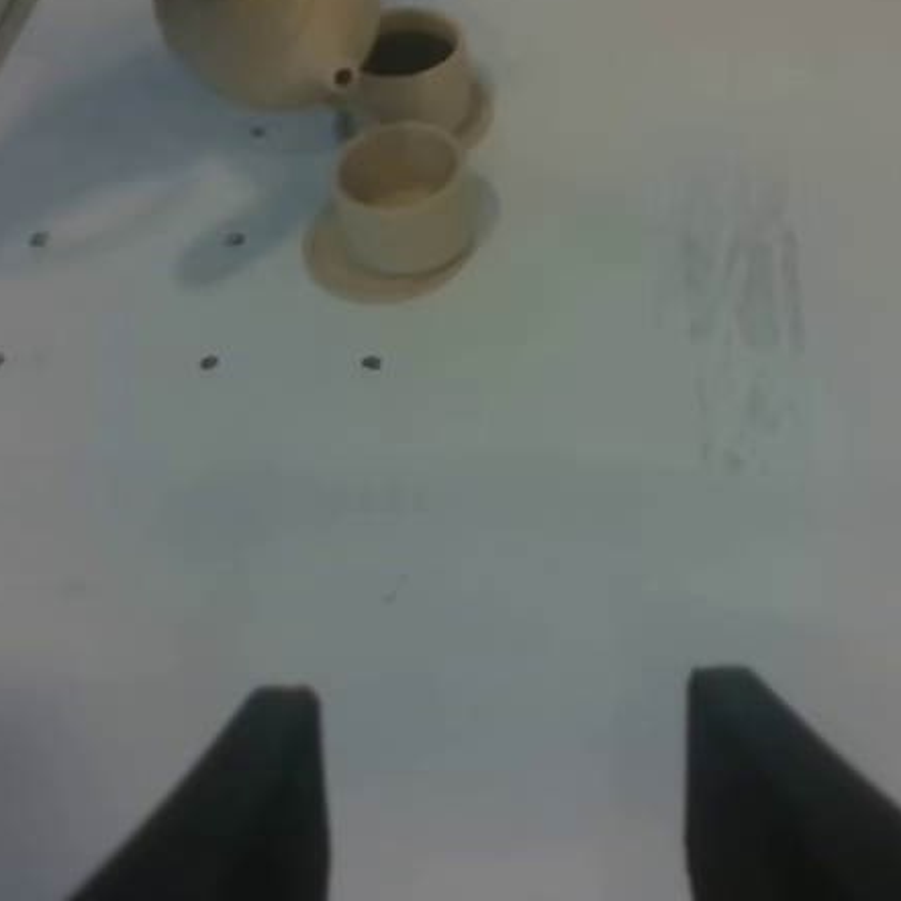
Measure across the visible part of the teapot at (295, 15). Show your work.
Actual span ~ 8.0 cm
Edge pixels: (156, 15), (378, 15)
Span in the image = 378 - 156 = 222 px
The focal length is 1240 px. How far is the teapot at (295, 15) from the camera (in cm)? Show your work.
Depth = focal length * actual span / span in the image = 1240 * 8.0 / 222 = 44.7 cm
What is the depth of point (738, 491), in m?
0.41
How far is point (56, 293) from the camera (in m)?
0.52
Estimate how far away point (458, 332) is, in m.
0.47
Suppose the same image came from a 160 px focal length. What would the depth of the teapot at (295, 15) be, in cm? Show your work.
Depth = focal length * actual span / span in the image = 160 * 8.0 / 222 = 5.8 cm
